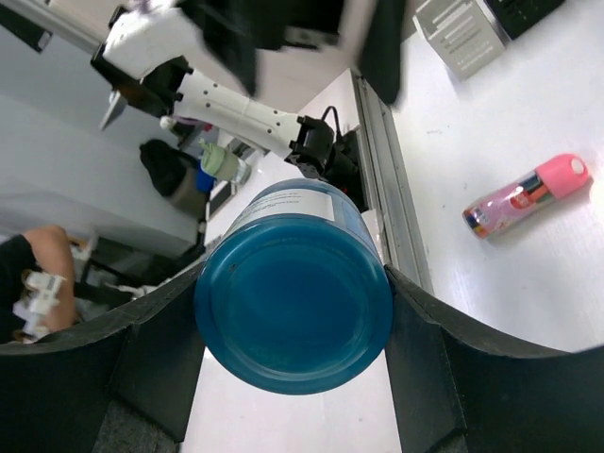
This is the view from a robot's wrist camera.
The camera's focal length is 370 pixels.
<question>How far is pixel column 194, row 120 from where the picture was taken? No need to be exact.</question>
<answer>55 in</answer>
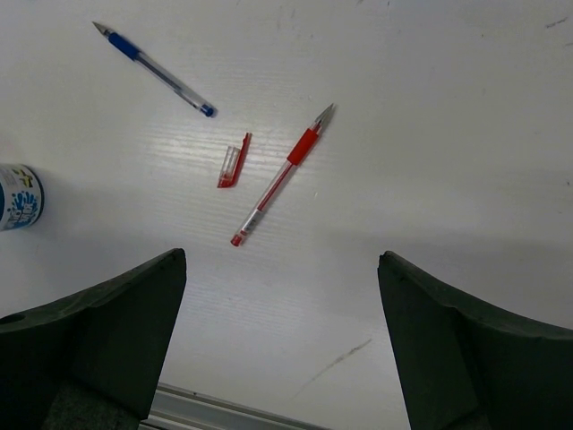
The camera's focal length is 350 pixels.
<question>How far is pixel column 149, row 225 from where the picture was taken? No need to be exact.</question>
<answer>12 in</answer>
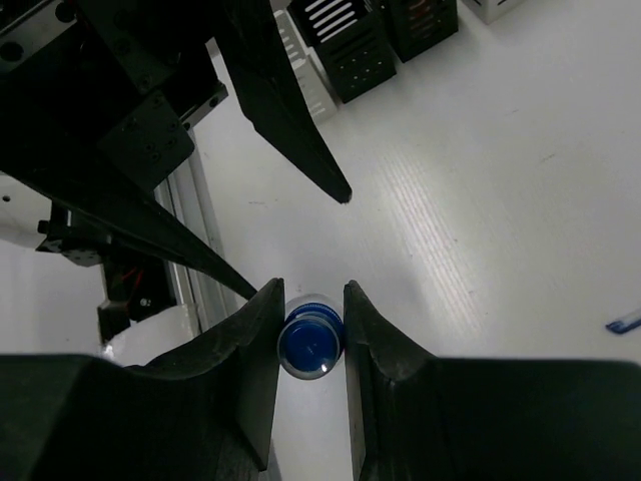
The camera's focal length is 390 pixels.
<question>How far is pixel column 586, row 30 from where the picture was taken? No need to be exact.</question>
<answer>16 in</answer>
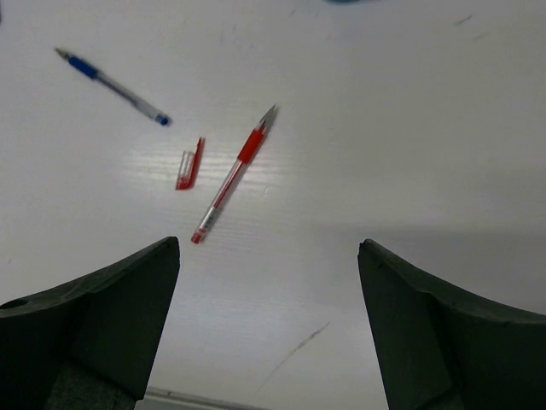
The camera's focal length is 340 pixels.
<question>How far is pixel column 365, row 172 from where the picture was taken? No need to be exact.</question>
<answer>11 in</answer>
